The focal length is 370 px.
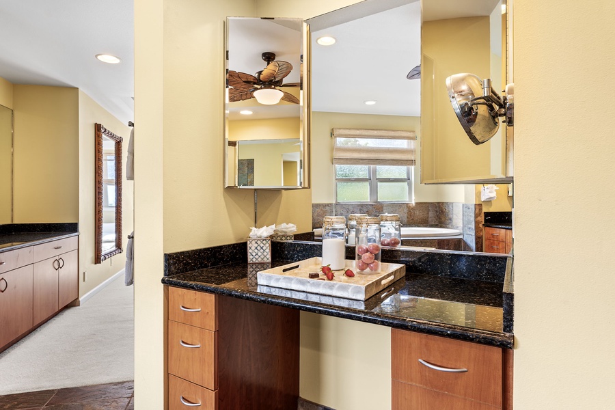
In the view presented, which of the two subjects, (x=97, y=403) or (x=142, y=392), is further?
(x=97, y=403)

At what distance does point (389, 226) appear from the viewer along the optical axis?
5.80 feet

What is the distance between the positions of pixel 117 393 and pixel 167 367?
3.04ft

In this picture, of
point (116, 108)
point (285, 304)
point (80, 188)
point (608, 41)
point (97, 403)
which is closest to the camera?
point (608, 41)

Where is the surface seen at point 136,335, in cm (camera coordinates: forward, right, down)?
(181, -83, 63)

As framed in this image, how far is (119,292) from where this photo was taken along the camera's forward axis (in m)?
4.88

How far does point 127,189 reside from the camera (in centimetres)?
588

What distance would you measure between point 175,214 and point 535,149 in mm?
1439

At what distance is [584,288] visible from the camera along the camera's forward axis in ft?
2.79

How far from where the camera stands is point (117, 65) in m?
3.54

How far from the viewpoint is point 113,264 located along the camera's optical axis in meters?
5.54

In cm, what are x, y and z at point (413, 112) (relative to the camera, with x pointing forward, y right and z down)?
(170, 48, -42)

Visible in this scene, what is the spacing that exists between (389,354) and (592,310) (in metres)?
1.05

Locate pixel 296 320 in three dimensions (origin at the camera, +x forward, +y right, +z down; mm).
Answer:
(2043, -61, 628)

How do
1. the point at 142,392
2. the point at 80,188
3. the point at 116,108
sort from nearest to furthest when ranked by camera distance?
the point at 142,392 < the point at 80,188 < the point at 116,108

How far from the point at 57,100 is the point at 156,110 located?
3296 mm

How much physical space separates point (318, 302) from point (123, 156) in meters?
5.68

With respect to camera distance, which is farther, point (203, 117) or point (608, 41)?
point (203, 117)

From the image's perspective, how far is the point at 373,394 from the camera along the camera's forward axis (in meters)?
1.81

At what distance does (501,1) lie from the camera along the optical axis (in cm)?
132

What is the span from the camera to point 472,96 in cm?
114

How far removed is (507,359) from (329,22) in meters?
1.70
